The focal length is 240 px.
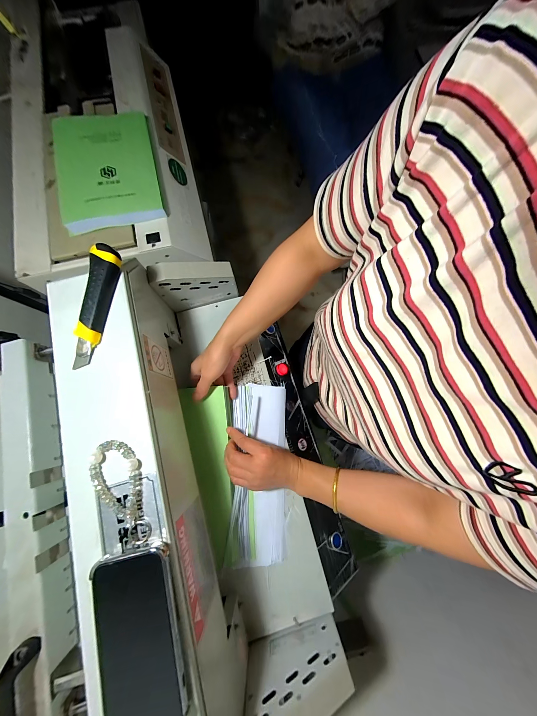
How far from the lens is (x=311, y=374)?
0.449 metres

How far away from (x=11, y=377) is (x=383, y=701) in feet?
2.903

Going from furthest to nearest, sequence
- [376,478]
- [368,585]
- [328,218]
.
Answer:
[368,585] > [376,478] > [328,218]

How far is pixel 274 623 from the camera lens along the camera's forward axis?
39.9 cm

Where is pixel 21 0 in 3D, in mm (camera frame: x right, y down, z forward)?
(-783, -1133, 753)

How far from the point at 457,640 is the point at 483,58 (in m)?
0.920

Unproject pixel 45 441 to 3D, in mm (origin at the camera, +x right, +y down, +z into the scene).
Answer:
(-410, 154, 437)

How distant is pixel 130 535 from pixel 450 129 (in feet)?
1.405

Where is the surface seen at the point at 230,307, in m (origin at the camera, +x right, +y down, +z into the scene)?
(-0.085, -0.112, 0.534)

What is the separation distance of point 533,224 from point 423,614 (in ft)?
2.921

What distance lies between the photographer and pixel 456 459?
0.639 ft

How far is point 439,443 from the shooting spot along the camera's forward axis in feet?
0.670

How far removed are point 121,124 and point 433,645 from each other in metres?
1.406

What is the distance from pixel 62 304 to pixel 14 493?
337mm

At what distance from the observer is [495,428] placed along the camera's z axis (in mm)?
169

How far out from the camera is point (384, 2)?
1.345 m

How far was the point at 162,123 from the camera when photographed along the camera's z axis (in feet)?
2.257

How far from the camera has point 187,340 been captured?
20.57 inches

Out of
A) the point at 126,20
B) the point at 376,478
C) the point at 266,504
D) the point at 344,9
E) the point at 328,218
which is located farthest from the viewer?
the point at 344,9

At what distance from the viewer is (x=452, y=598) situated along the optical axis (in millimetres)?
620

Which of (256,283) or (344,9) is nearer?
(256,283)

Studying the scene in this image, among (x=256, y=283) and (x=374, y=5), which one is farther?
(x=374, y=5)

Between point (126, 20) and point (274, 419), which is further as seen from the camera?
point (126, 20)
